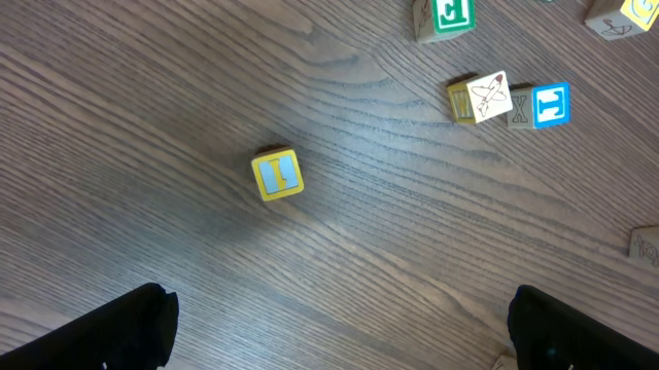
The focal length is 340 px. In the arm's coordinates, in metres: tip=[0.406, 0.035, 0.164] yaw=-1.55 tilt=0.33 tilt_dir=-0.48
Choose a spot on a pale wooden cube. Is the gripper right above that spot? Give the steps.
Pale wooden cube: pixel (445, 16)
Where the gripper would land: (294, 193)
Offset right in the image ≈ 0.100 m
Offset up in the image ≈ 0.126 m
Image right, in the arm's axes = (cos(yaw), sin(yaw)) = (cos(-1.55), sin(-1.55)) = (0.021, -1.000)
Image up, in the arm's axes = (-sin(yaw), cos(yaw)) = (1.000, 0.021)
Move = offset right · image right + offset up · image up = 0.100 · (0.021, -1.000) + 0.126 · (1.000, 0.021) = (0.128, -0.097) m
Target = tip + move = (0.406, 0.035) + (0.128, -0.097) = (0.534, -0.062) m
Length of the move = √(0.128² + (-0.097)²) = 0.161 m
Lined up (within 0.02 m)? 0.161 ≥ 0.02, so no
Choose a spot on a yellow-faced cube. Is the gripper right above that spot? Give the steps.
Yellow-faced cube: pixel (275, 165)
Where the gripper would land: (294, 193)
Offset right in the image ≈ -0.013 m
Offset up in the image ≈ 0.025 m
Image right, in the arm's axes = (cos(yaw), sin(yaw)) = (cos(-1.55), sin(-1.55)) = (0.021, -1.000)
Image up, in the arm's axes = (-sin(yaw), cos(yaw)) = (1.000, 0.021)
Move = offset right · image right + offset up · image up = -0.013 · (0.021, -1.000) + 0.025 · (1.000, 0.021) = (0.025, 0.014) m
Target = tip + move = (0.406, 0.035) + (0.025, 0.014) = (0.431, 0.049) m
Length of the move = √(0.025² + 0.014²) = 0.029 m
Lined up (within 0.02 m)? 0.029 ≥ 0.02, so no
